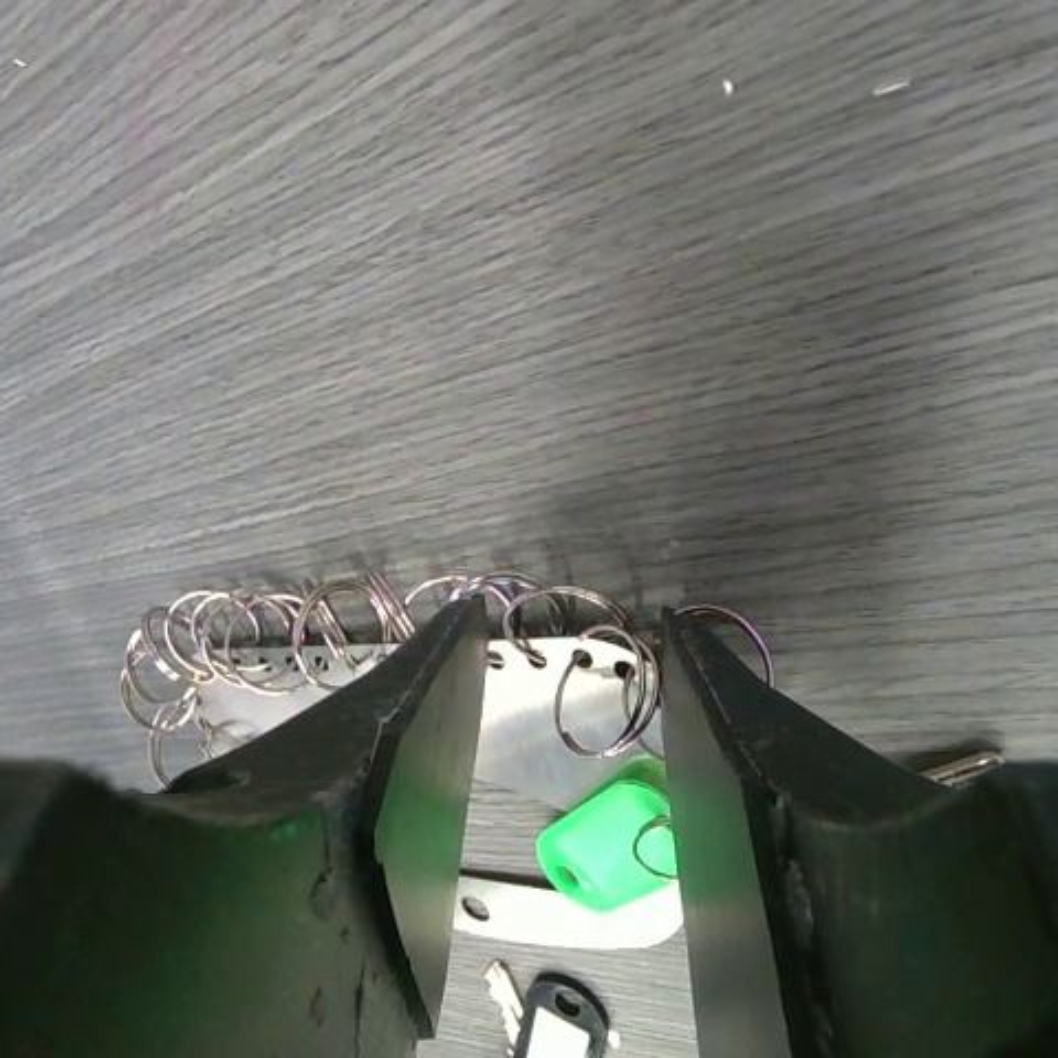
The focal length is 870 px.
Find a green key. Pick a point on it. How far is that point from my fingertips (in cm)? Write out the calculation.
Where the fingertips would meet: pixel (568, 632), depth ≈ 14.9 cm
Green key: pixel (605, 849), depth ≈ 17.0 cm
Ahead = object depth - fingertip depth = 17.0 - 14.9 = 2.1 cm
Right of the fingertips ≈ 0.7 cm
Down from the fingertips ≈ 4.5 cm
Straight-line distance = sqrt(ahead^2 + right^2 + down^2) = sqrt(2.1^2 + 0.7^2 + 4.5^2) = 5.0 cm
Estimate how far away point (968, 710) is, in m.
0.13
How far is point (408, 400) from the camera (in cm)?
16.2
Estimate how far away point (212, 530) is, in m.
0.20
